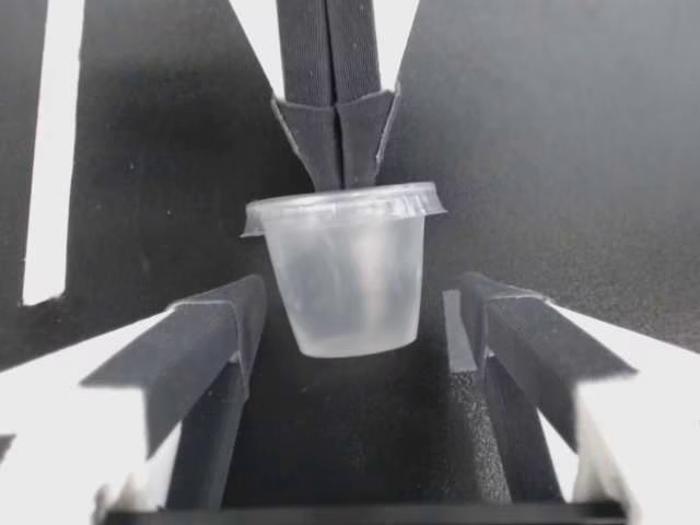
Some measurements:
<question>Find the depth of the cup @ (347, 275). (in cm) No need to be exact. Don't use digits.</question>
<answer>Fourteen centimetres</answer>
<question>More than 40 centimetres between the camera and the point at (423, 76)? True or false?</question>
<answer>False</answer>
<question>Work out how far the cup @ (347, 275) is from the point at (423, 76). (in cm) No need to be exact. Don't use digits.</question>
<answer>Eight centimetres</answer>
<question>Camera distance of the point at (374, 222)? (in cm) No need to be exact. Don't use digits.</question>
<answer>Fourteen centimetres</answer>
<question>The point at (147, 82) — depth? (in cm) No need to be exact. Don't use digits.</question>
<answer>Eighteen centimetres</answer>
<question>What's the camera depth reading for the point at (140, 78)? (in cm) No need to be exact. Don't use digits.</question>
<answer>Eighteen centimetres</answer>
<question>Can you tell how far the point at (179, 255) is from the camera? (in cm) No need to be exact. Don't use digits.</question>
<answer>Seventeen centimetres</answer>
<question>Estimate the camera's range to the point at (240, 273). (in cm) No need to be exact. Don't use digits.</question>
<answer>Seventeen centimetres</answer>
